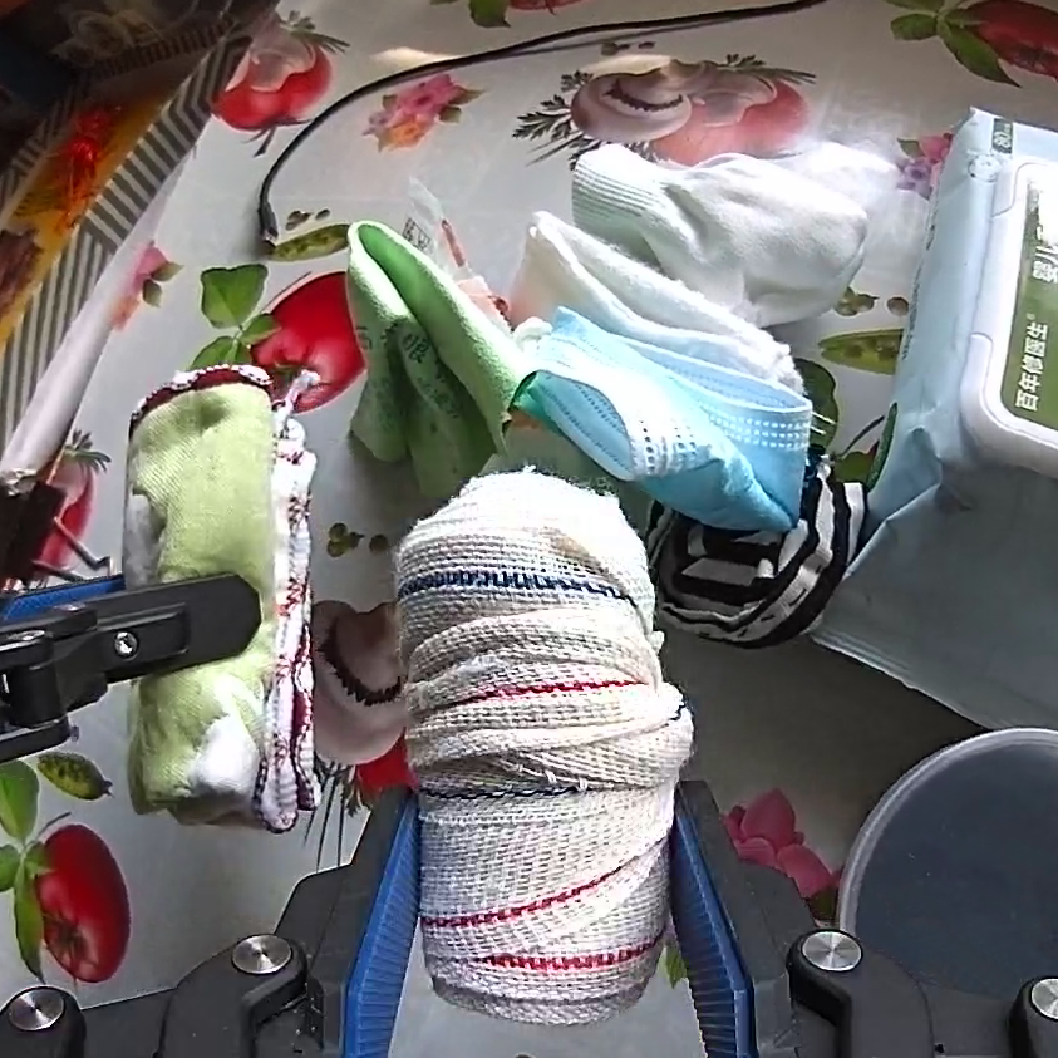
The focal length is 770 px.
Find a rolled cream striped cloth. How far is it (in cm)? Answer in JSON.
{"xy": [540, 746], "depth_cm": 10.2}
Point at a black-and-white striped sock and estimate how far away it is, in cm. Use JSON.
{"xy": [753, 570], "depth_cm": 17.9}
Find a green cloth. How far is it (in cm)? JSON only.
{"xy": [427, 369], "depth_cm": 21.1}
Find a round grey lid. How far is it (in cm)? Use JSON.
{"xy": [1004, 871], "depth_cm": 12.2}
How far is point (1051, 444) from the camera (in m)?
0.128
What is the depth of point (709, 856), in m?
0.099
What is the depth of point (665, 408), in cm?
14.8
